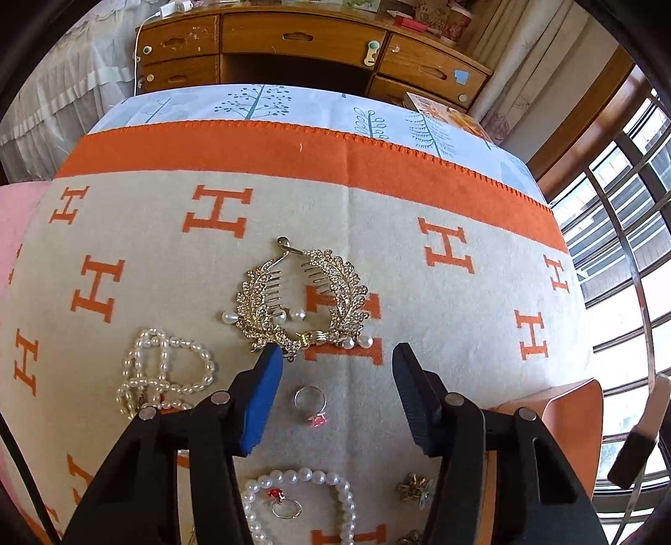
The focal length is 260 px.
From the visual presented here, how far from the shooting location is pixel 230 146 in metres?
0.19

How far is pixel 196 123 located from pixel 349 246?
20.2 centimetres

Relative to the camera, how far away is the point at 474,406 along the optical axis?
2.70 inches

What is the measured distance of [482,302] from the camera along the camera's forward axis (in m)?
0.18

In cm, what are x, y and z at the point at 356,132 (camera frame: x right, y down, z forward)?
(2.3, -15.4, 22.9)

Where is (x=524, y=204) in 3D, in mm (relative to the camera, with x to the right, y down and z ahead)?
(245, -103, 253)

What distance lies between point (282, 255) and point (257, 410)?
0.330 feet

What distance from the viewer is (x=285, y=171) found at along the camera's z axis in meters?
0.19

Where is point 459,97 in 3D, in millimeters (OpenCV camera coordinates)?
(403, -606, 596)

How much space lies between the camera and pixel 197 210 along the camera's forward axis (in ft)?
0.52

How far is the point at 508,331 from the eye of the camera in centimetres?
17.2

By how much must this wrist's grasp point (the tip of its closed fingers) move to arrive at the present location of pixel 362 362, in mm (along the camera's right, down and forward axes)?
(17, 10, 11)

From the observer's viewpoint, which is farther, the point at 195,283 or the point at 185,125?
the point at 185,125

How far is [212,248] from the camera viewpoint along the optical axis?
15.0 cm

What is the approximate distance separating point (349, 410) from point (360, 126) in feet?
0.85

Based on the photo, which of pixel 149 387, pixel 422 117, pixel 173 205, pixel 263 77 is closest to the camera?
pixel 149 387

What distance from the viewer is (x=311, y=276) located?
156 mm

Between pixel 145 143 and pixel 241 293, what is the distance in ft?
0.65

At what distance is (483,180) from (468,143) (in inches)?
3.23

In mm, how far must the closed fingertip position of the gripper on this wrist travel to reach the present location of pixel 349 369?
17

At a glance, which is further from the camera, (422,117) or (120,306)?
(422,117)

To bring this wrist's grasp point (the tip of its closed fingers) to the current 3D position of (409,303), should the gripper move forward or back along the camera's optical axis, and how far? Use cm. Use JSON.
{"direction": "forward", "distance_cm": 3.2}

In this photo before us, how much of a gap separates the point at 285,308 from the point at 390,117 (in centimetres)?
26.3

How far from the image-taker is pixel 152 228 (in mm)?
145

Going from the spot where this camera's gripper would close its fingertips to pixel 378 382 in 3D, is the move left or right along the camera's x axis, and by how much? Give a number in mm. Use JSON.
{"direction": "right", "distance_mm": 25}

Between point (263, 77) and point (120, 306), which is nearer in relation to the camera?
point (120, 306)

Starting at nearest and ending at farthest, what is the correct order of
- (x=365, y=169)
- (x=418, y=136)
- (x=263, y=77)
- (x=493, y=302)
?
(x=493, y=302), (x=365, y=169), (x=418, y=136), (x=263, y=77)
